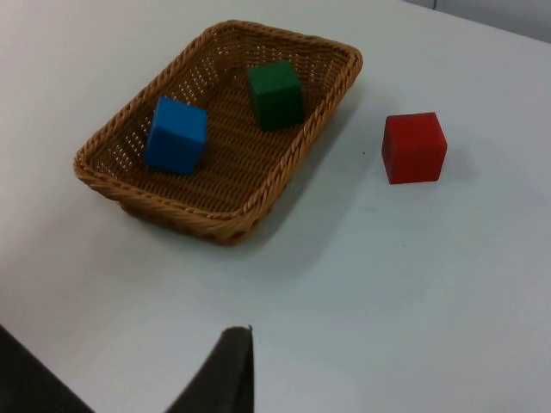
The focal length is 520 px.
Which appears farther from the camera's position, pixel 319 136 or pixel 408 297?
pixel 319 136

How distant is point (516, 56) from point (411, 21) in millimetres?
152

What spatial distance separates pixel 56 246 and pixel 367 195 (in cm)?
30.8

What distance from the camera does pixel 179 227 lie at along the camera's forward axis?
491 mm

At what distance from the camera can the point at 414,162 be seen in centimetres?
51.3

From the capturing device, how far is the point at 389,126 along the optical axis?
520 millimetres

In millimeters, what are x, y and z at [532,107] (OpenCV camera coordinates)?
(293, -129, 601)

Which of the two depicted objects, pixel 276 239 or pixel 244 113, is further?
pixel 244 113

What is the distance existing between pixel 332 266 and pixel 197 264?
0.124m

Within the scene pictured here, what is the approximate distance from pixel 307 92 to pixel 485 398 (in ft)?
1.272

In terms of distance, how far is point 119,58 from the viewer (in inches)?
28.19

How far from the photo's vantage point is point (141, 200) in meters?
0.454

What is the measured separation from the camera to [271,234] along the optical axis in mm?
503

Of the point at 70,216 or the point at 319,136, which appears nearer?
the point at 70,216

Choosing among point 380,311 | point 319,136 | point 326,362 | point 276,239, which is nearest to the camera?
point 326,362

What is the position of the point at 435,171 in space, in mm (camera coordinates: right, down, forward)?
(160, -50, 525)

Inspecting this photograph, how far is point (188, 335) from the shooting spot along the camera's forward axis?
1.438 ft

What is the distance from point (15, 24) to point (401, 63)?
56.9cm

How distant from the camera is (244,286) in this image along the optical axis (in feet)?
1.528

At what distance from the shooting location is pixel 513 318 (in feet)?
1.416

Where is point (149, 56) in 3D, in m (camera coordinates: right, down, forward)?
(-0.169, -0.224, 0.715)

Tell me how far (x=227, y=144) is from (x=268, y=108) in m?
0.059

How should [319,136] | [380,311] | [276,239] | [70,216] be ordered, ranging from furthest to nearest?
[319,136], [70,216], [276,239], [380,311]
